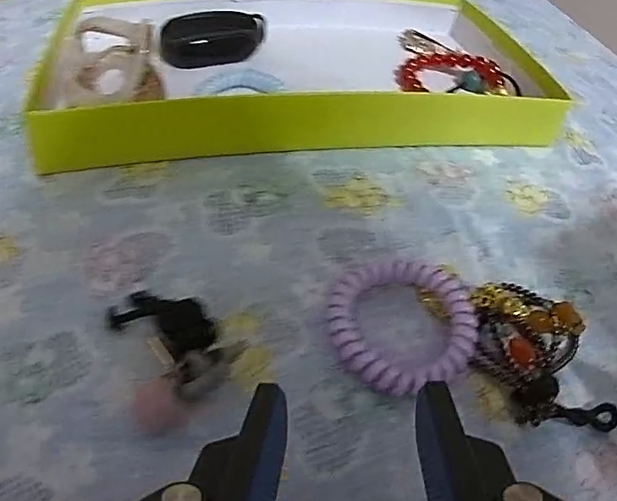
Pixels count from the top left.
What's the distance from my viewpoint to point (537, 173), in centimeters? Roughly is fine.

About 26cm from the camera.

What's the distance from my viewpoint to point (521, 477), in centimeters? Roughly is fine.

About 14cm from the camera.

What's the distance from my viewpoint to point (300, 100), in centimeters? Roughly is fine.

About 22cm from the camera.

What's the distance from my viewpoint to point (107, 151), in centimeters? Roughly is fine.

About 22cm from the camera.

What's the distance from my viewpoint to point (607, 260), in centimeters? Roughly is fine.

About 22cm from the camera.

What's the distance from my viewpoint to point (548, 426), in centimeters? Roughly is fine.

About 16cm from the camera.

